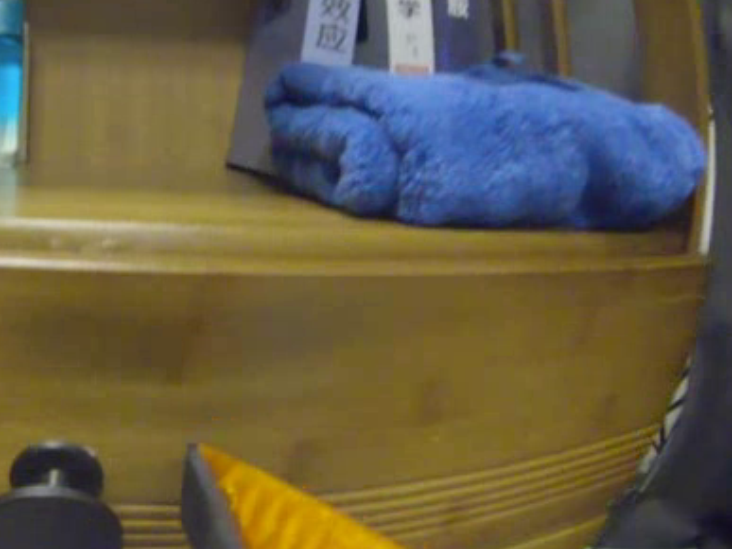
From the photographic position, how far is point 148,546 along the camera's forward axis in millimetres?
164

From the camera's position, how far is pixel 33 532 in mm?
120

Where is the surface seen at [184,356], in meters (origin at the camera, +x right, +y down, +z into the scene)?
(-0.048, 0.026, 0.162)

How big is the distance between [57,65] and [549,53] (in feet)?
1.29

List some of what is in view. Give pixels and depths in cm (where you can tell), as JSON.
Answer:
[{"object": "countertop", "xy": [61, 205]}, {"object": "drawer knob", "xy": [50, 515], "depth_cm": 12.1}, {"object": "wooden cabinet", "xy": [80, 351], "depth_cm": 14.9}]

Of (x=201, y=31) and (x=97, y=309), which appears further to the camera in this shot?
(x=201, y=31)

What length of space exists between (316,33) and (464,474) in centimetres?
30.1

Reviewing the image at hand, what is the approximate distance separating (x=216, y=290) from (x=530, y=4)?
313 millimetres

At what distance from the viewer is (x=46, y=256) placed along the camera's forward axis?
14.5cm

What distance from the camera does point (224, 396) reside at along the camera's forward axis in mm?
170

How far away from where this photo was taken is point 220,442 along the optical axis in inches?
6.79

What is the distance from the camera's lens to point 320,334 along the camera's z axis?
0.585 feet

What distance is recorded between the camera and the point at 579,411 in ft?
0.80

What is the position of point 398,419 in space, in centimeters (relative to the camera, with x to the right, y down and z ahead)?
(1.3, 5.3, 19.9)

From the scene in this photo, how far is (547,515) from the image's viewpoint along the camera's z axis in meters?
0.25

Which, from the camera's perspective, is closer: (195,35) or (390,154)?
(390,154)

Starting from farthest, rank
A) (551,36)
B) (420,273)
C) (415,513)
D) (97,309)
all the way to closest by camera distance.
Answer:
1. (551,36)
2. (415,513)
3. (420,273)
4. (97,309)

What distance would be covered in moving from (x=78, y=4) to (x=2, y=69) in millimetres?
120
